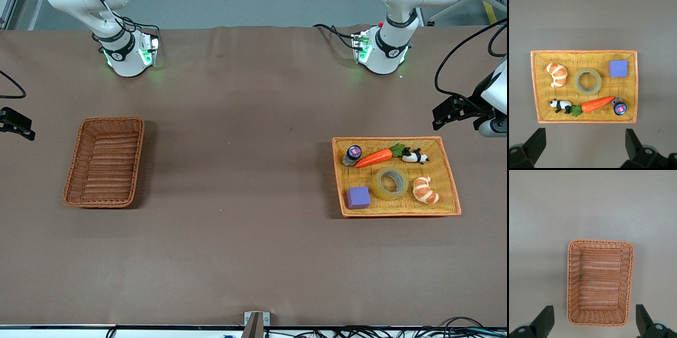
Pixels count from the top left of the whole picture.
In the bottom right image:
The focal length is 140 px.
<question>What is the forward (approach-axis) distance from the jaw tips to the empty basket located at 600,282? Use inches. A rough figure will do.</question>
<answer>16 inches.</answer>
